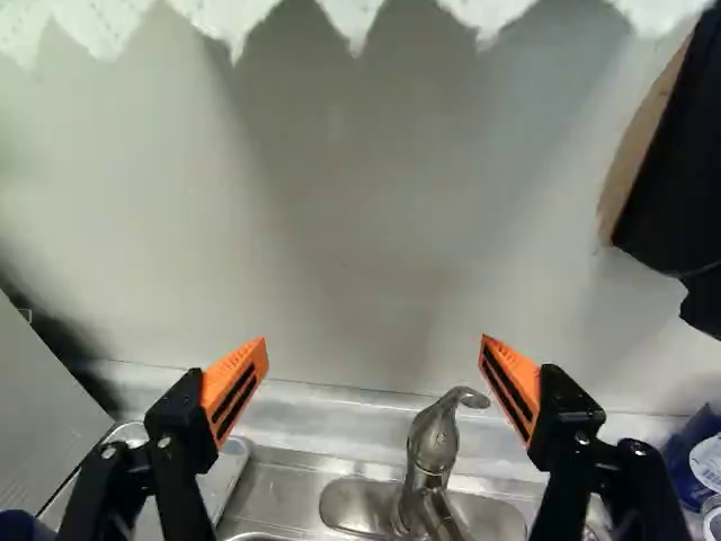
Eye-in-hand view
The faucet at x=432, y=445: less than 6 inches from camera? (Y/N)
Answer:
N
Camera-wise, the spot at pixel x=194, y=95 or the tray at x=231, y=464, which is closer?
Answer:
the spot at pixel x=194, y=95
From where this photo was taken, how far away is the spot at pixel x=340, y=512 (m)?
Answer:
~0.346 meters
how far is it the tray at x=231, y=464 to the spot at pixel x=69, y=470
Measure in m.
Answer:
~0.218 meters
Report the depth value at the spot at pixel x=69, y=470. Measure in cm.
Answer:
~35.5 centimeters
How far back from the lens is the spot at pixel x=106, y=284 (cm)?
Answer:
~35.2 centimeters
